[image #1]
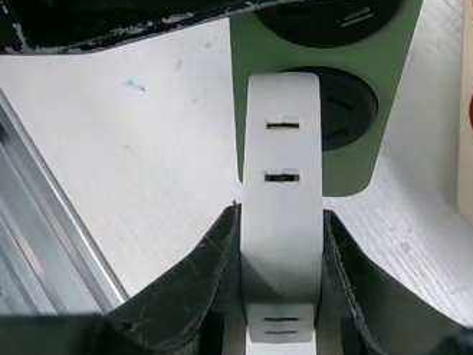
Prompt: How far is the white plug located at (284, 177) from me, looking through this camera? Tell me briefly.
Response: About 11.8 centimetres.

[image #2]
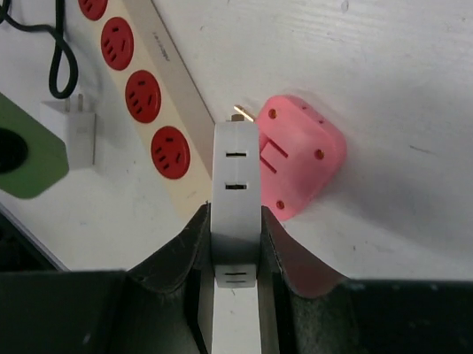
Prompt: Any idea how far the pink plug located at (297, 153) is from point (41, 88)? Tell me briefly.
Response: Estimated: 33.7 centimetres.

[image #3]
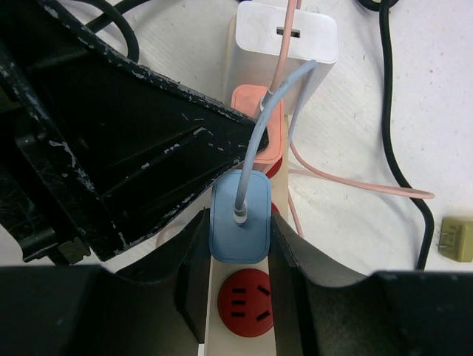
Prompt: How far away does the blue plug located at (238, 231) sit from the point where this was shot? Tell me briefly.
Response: The depth is 12.7 centimetres.

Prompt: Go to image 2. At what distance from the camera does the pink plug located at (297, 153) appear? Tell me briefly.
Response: Its depth is about 19.1 centimetres.

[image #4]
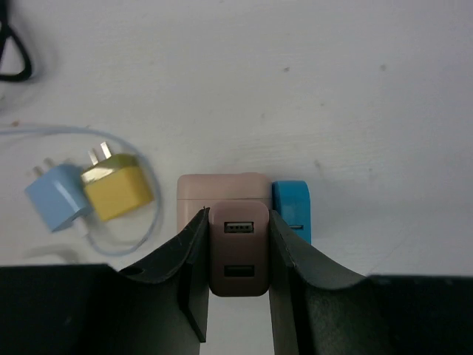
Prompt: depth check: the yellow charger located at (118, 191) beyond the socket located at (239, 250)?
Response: Yes.

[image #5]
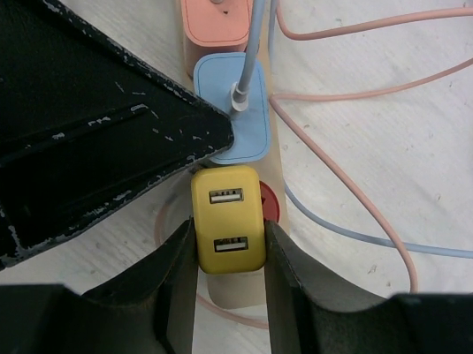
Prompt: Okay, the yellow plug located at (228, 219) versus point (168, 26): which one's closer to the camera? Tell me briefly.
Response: Should be the yellow plug located at (228, 219).

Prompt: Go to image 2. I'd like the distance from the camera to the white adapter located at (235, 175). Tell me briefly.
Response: Approximately 11.9 centimetres.

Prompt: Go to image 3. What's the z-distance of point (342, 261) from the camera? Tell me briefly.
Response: Its depth is about 28.4 centimetres.

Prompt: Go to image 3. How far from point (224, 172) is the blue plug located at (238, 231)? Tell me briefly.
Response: About 2.6 centimetres, straight-line.

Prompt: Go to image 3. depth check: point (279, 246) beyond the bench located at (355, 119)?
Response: No.

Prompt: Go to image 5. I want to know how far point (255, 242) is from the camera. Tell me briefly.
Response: It's about 12.6 centimetres away.

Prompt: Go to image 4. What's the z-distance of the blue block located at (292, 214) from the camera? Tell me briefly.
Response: The camera is 15.8 centimetres from the blue block located at (292, 214).

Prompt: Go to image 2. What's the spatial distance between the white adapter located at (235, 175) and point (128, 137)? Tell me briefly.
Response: Around 21.6 centimetres.

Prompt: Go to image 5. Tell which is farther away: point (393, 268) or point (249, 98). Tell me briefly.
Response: My answer is point (393, 268).

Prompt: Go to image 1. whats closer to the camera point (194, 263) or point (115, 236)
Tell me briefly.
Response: That's point (194, 263).

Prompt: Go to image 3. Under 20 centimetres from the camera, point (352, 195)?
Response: No.

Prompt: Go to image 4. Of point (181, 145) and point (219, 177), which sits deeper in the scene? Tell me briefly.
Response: That's point (181, 145).

